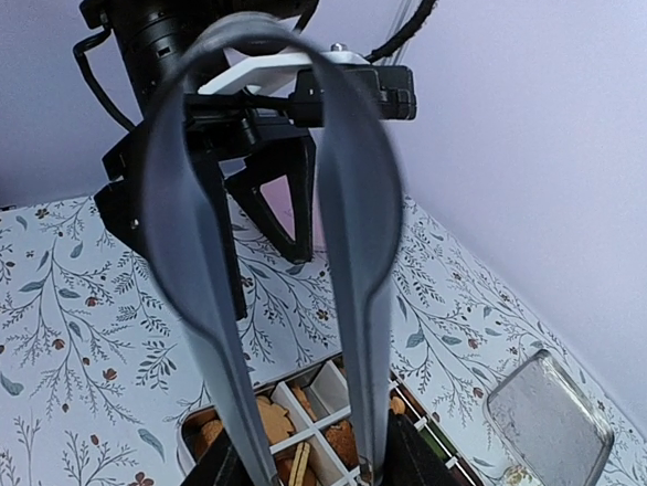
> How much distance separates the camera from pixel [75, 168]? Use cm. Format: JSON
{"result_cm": 43.5}
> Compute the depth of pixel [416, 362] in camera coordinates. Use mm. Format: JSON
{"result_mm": 391}
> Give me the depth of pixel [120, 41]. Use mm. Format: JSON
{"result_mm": 168}
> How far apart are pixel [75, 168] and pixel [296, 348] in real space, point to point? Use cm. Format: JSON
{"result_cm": 38.5}
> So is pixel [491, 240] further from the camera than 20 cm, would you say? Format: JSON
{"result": true}
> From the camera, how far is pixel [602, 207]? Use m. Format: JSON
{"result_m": 0.448}
